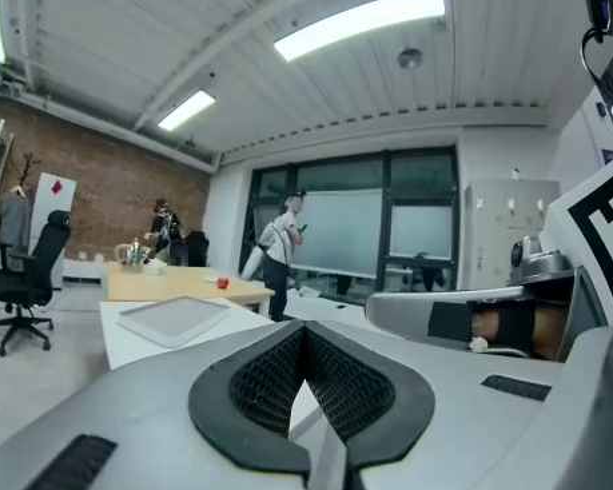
Quick sanity check: the wooden table near (182, 279) more than 2 meters out from the camera?
(a) No
(b) Yes
(a)
Estimate the real-world distance between the wooden table near (182, 279) and the surface at (154, 146).
(a) 8.64 meters
(b) 5.13 meters
(c) 3.05 meters
(c)
Distance, the surface at (327, 286) to the surface at (410, 156)?
(a) 3.13 meters
(b) 2.23 meters
(c) 6.16 meters
(d) 4.39 meters
(b)
How far is it from the surface at (215, 315) over to the surface at (144, 107)?
(a) 6.24 meters
(b) 3.49 meters
(b)
Give the depth of the surface at (327, 286) relative to the camera.
(a) 1.80 meters
(b) 5.09 meters
(c) 3.03 meters
(d) 1.07 meters
(c)
Which one is more distant from the lens: the surface at (421, 115) or the surface at (114, 246)?
(a) the surface at (114, 246)
(b) the surface at (421, 115)
(a)
